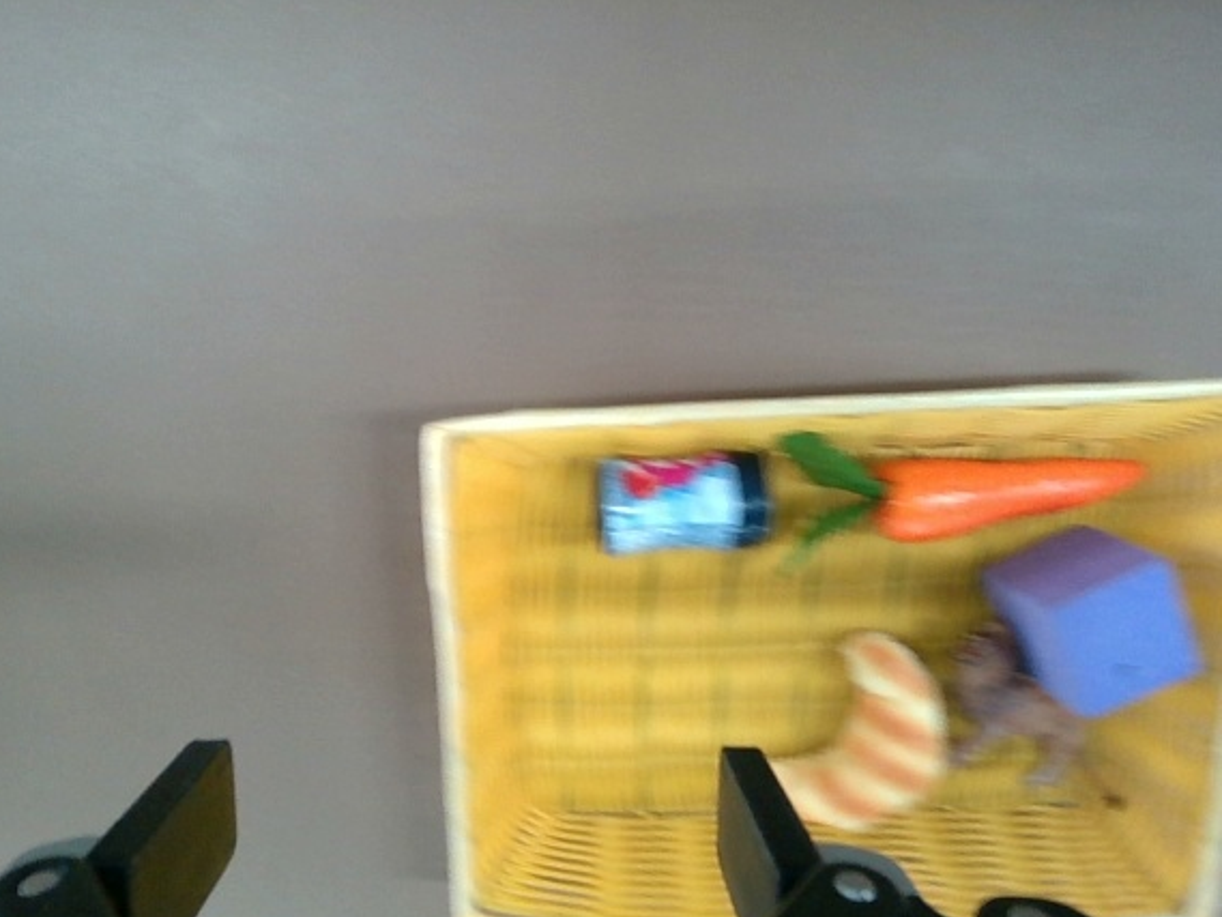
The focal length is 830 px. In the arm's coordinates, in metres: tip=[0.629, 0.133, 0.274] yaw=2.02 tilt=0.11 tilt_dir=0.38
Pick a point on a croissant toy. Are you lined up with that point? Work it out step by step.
Croissant toy: pixel (879, 733)
Going straight down, the gripper lands at: (517, 466)
Error right in the picture ~ 0.190 m
Error up in the picture ~ -0.144 m
Picture right, in the arm's axes = (cos(yaw), sin(yaw)) = (cos(2.02), sin(2.02)) = (-0.434, 0.901)
Picture up, in the arm's axes = (-sin(yaw), cos(yaw)) = (-0.901, -0.434)
Move = error right * picture right + error up * picture up = 0.190 * (-0.434, 0.901) + (-0.144) * (-0.901, -0.434) = (0.047, 0.234) m
Goal = tip + move = (0.629, 0.133) + (0.047, 0.234) = (0.676, 0.367) m
Distance to move = sqrt(0.047**2 + 0.234**2) = 0.239 m
Lined up (within 0.02 m)? 0.239 >= 0.02, so no
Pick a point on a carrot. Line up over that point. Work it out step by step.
Carrot: pixel (999, 495)
Going straight down, the gripper lands at: (517, 466)
Error right in the picture ~ 0.235 m
Error up in the picture ~ -0.012 m
Picture right, in the arm's axes = (cos(yaw), sin(yaw)) = (cos(2.02), sin(2.02)) = (-0.434, 0.901)
Picture up, in the arm's axes = (-sin(yaw), cos(yaw)) = (-0.901, -0.434)
Move = error right * picture right + error up * picture up = 0.235 * (-0.434, 0.901) + (-0.012) * (-0.901, -0.434) = (-0.091, 0.217) m
Goal = tip + move = (0.629, 0.133) + (-0.091, 0.217) = (0.538, 0.350) m
Distance to move = sqrt((-0.091)**2 + 0.217**2) = 0.235 m
Lined up already (within 0.02 m)? 0.235 >= 0.02, so no
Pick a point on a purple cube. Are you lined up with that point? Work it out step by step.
Purple cube: pixel (1096, 623)
Going straight down, the gripper lands at: (517, 466)
Error right in the picture ~ 0.272 m
Error up in the picture ~ -0.068 m
Picture right, in the arm's axes = (cos(yaw), sin(yaw)) = (cos(2.02), sin(2.02)) = (-0.434, 0.901)
Picture up, in the arm's axes = (-sin(yaw), cos(yaw)) = (-0.901, -0.434)
Move = error right * picture right + error up * picture up = 0.272 * (-0.434, 0.901) + (-0.068) * (-0.901, -0.434) = (-0.057, 0.275) m
Goal = tip + move = (0.629, 0.133) + (-0.057, 0.275) = (0.572, 0.408) m
Distance to move = sqrt((-0.057)**2 + 0.275**2) = 0.281 m
Lined up (within 0.02 m)? 0.281 >= 0.02, so no
